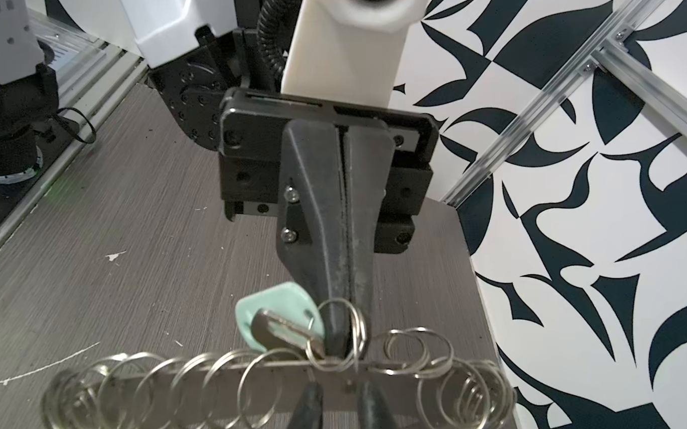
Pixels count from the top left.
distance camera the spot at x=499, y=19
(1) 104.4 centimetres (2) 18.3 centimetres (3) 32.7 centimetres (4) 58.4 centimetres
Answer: (4) 58.4 centimetres
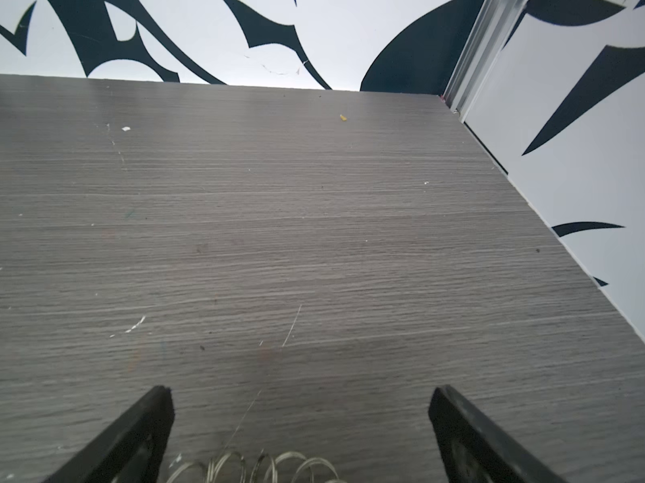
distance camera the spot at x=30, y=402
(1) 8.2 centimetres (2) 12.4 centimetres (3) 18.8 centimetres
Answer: (2) 12.4 centimetres
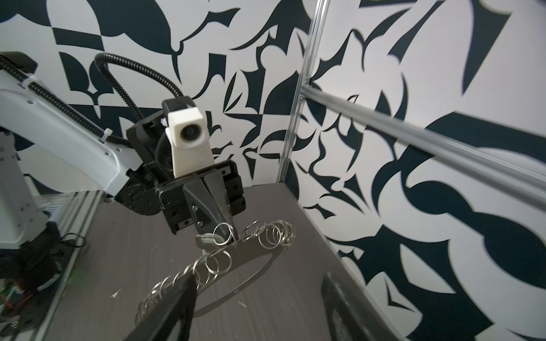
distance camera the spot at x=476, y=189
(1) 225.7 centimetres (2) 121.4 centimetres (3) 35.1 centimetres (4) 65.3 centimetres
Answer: (3) 35.1 centimetres
